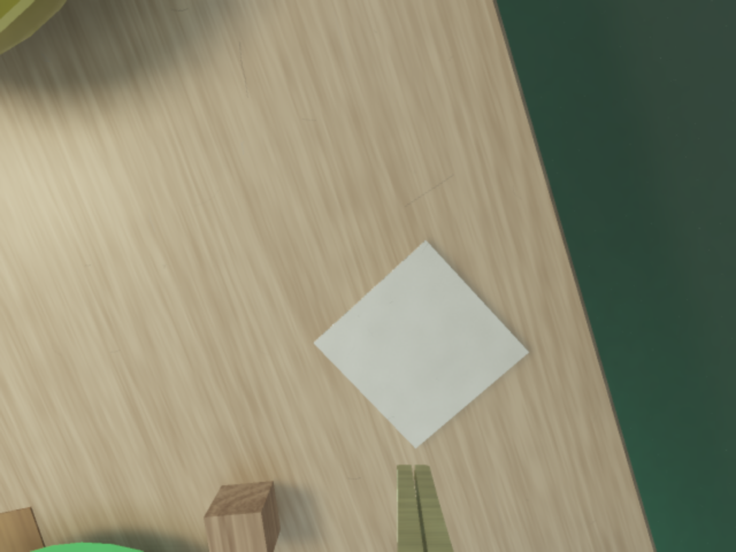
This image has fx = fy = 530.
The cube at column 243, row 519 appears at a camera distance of 0.230 meters.
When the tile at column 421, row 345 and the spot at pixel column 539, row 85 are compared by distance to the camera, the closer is the tile at column 421, row 345.
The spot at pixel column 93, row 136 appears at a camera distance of 0.233 meters.
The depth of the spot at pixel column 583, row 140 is 0.430 meters.
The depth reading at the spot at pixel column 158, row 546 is 0.262 meters.
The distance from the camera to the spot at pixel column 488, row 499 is 0.253 meters.
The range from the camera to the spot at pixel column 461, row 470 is 0.251 meters.
